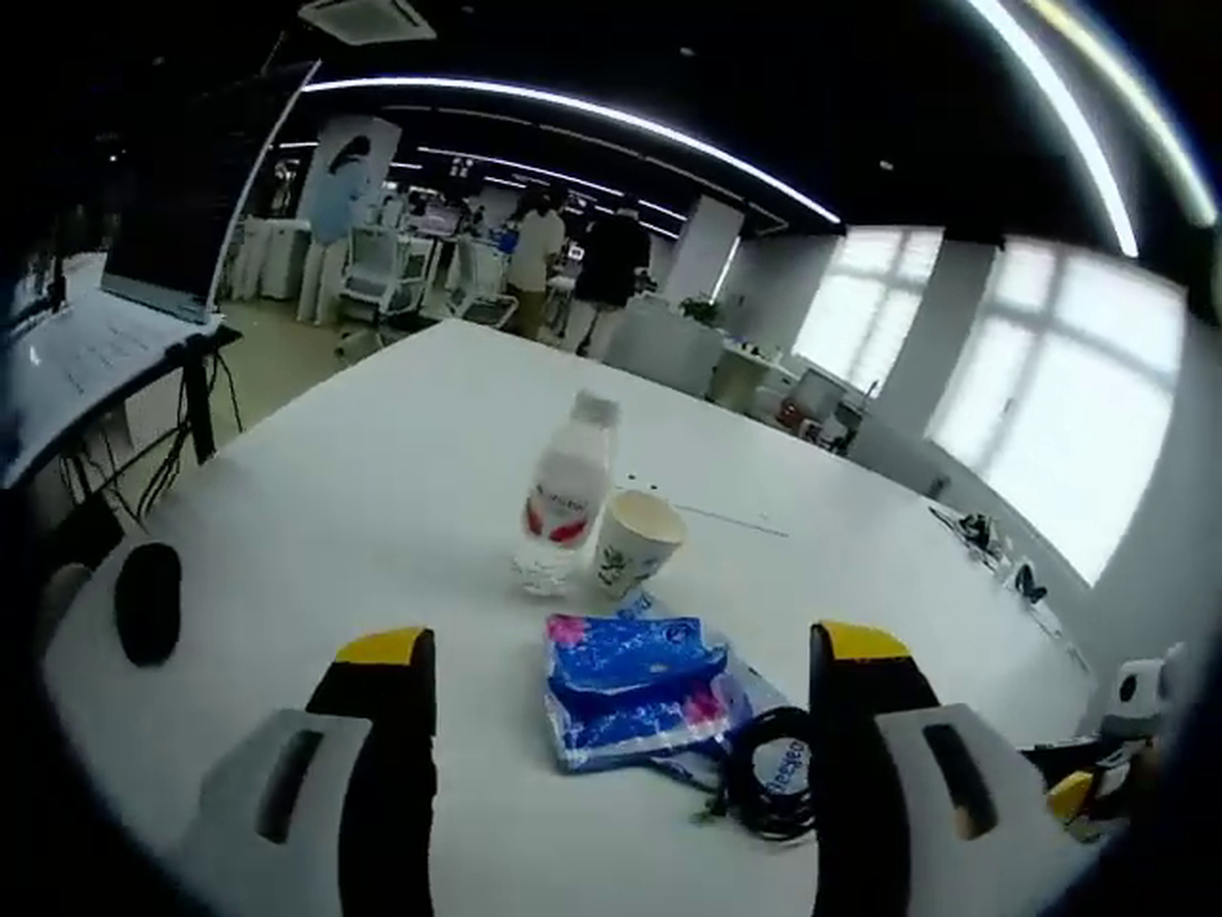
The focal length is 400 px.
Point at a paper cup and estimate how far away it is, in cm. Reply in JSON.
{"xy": [642, 533], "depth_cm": 31.2}
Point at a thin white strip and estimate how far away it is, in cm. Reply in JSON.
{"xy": [617, 115], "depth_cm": 303.9}
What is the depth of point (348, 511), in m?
0.303
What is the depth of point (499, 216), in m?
4.879
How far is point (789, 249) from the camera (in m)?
4.770
